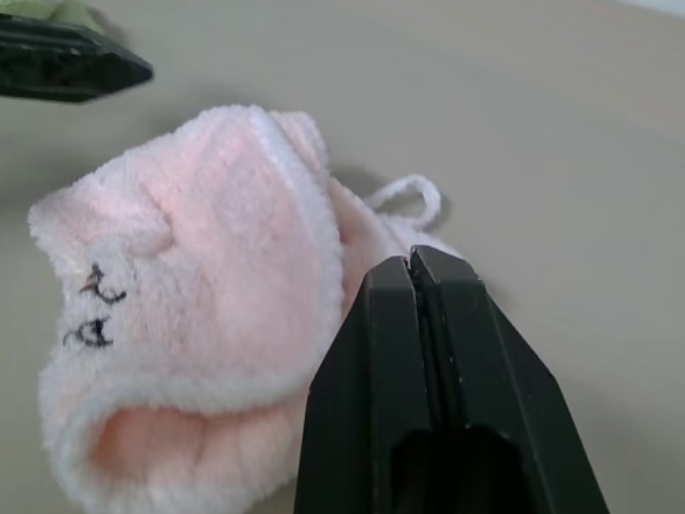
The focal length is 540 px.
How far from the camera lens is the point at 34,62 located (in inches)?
7.36

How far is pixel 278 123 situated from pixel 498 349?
160 mm

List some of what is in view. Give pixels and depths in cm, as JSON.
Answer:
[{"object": "towel", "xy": [201, 298], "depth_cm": 15.9}]

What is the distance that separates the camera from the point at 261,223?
0.566 feet

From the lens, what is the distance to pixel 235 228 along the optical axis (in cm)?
17.6

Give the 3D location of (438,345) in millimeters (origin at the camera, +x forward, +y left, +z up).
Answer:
(68, -12, -11)

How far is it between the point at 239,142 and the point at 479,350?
15.4cm

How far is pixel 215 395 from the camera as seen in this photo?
12.9cm

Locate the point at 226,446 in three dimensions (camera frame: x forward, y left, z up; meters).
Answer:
(0.130, 0.028, -0.045)

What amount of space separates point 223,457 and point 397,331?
0.258 ft

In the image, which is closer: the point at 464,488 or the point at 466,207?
the point at 464,488

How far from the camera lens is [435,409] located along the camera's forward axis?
63 millimetres

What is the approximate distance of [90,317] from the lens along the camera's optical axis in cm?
15.1

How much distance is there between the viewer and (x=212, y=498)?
12.4cm

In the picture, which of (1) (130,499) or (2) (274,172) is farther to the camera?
(2) (274,172)

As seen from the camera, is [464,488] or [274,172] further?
[274,172]

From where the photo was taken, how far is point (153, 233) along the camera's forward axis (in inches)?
7.29

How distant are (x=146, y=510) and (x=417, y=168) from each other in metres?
0.187
